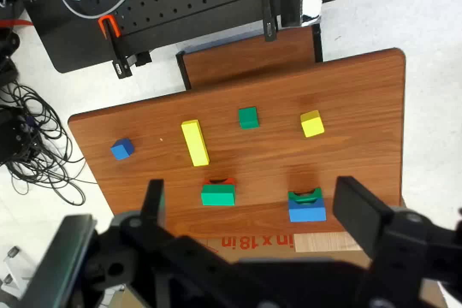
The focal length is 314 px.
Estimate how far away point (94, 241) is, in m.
0.107
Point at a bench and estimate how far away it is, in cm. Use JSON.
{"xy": [266, 158], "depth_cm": 58.8}
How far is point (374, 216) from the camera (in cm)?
12.6
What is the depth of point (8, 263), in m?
2.688
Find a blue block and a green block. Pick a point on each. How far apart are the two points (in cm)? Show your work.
Blue block: at (122, 149), depth ~ 61.0 cm
Green block: at (217, 195), depth ~ 59.7 cm
Offset in the image plane ~ 20.6 cm
Depth offset = 61.0 - 59.7 = 1.3 cm
Total distance = sqrt(offset in the image plane**2 + depth offset**2) = sqrt(20.6**2 + 1.3**2) = 20.6 cm
